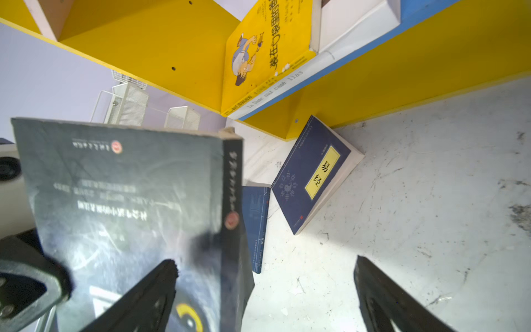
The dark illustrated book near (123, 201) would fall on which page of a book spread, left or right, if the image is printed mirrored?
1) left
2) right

2

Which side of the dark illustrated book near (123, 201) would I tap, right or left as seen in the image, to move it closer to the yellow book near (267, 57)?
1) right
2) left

2

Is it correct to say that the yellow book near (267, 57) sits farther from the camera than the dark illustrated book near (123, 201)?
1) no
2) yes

2

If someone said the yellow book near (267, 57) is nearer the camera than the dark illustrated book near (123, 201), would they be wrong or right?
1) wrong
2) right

1

